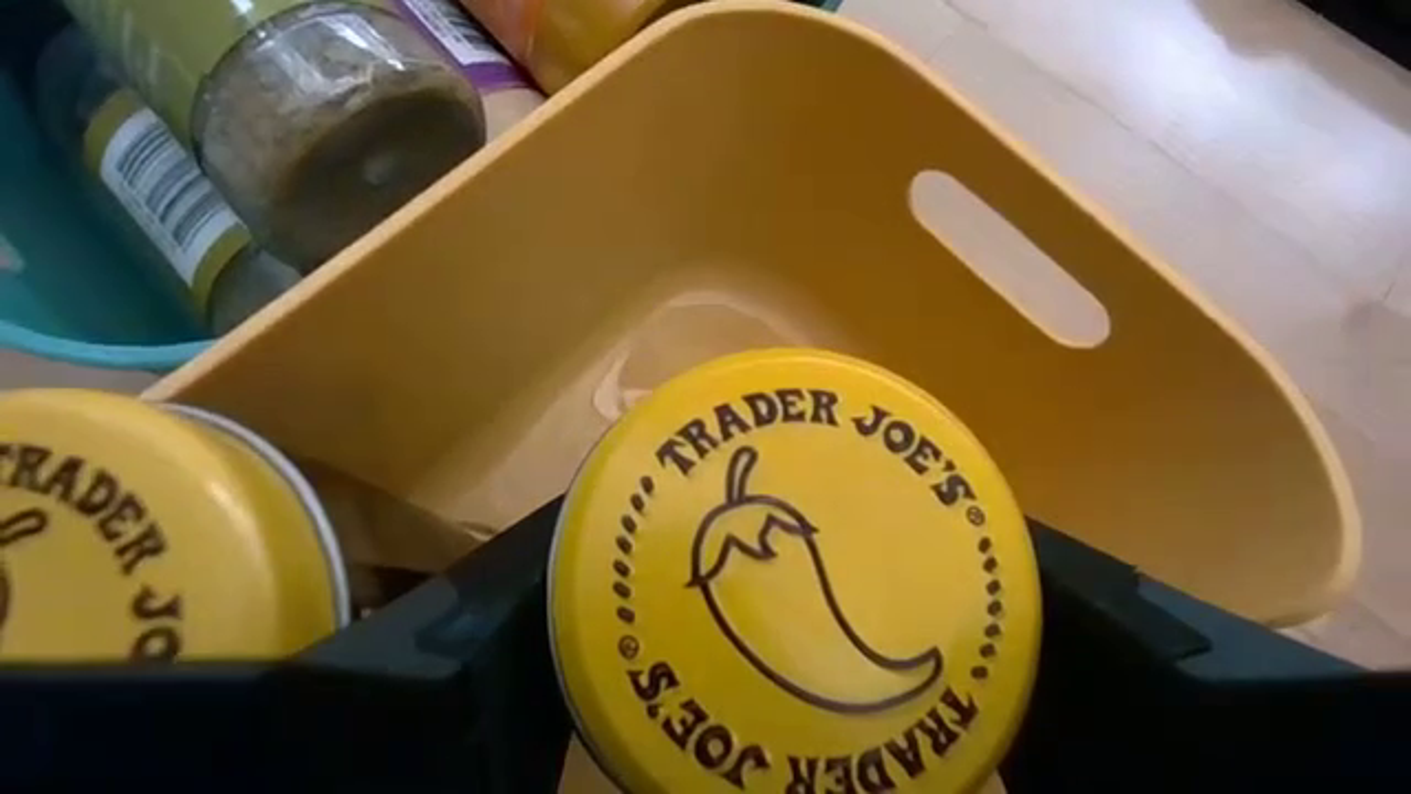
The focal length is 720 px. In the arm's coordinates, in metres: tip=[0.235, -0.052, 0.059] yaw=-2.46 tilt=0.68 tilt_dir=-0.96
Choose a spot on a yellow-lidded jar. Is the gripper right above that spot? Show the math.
Yellow-lidded jar: at (794, 576)
Where the gripper would land: (771, 521)
Gap right in the picture ≈ -0.004 m
Gap up in the picture ≈ -0.011 m
Picture right, in the arm's axes = (cos(yaw), sin(yaw)) = (cos(-2.46), sin(-2.46)) = (-0.777, -0.630)
Picture up, in the arm's axes = (-sin(yaw), cos(yaw)) = (0.630, -0.777)
Move = gap right · picture right + gap up · picture up = -0.004 · (-0.777, -0.630) + (-0.011) · (0.630, -0.777) = (-0.004, 0.011) m
New position = tip + move = (0.235, -0.052) + (-0.004, 0.011) = (0.231, -0.041) m
Length of the move = √((-0.004)² + 0.011²) = 0.012 m
Lined up (within 0.02 m)? 0.012 < 0.02, so yes
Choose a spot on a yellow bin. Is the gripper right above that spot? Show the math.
Yellow bin: at (1037, 376)
Where the gripper would land: (771, 521)
Gap right in the picture ≈ 0.058 m
Gap up in the picture ≈ 0.033 m
Picture right, in the arm's axes = (cos(yaw), sin(yaw)) = (cos(-2.46), sin(-2.46)) = (-0.777, -0.630)
Picture up, in the arm's axes = (-sin(yaw), cos(yaw)) = (0.630, -0.777)
Move = gap right · picture right + gap up · picture up = 0.058 · (-0.777, -0.630) + 0.033 · (0.630, -0.777) = (-0.024, -0.062) m
New position = tip + move = (0.235, -0.052) + (-0.024, -0.062) = (0.211, -0.114) m
Length of the move = √((-0.024)² + (-0.062)²) = 0.066 m
Lined up (within 0.02 m)? 0.066 ≥ 0.02, so no
